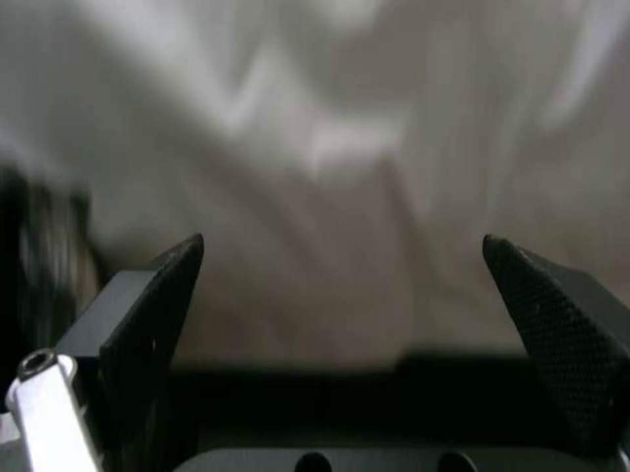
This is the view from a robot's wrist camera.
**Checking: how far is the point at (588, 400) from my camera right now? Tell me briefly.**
Somewhere near 75mm.

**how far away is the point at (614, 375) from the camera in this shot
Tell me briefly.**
Close to 71mm.

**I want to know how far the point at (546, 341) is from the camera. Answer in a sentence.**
The depth is 89mm.

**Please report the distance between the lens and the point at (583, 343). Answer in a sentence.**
I'd estimate 76mm.

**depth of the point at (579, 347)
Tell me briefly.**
77mm.

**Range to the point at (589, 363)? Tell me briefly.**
Around 74mm.

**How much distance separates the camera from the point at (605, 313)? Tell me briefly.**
About 76mm.

